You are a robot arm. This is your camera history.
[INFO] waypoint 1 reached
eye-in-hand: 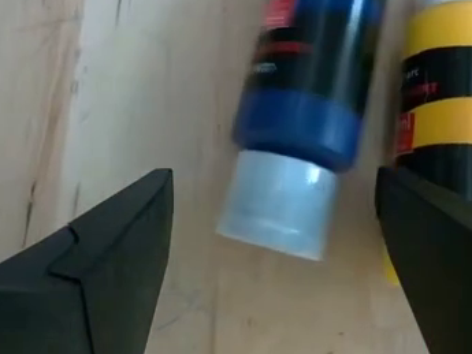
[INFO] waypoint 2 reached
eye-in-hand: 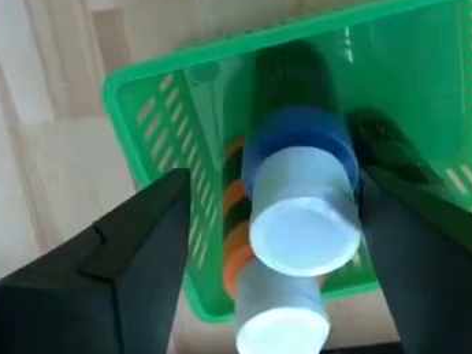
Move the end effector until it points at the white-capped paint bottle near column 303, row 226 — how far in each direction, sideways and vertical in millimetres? 4 millimeters to the right, 5 millimeters down
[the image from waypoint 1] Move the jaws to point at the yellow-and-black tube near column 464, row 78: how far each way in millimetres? 45 millimeters to the right, 26 millimeters up
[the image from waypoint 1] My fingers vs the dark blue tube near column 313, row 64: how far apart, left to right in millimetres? 7 millimeters to the right
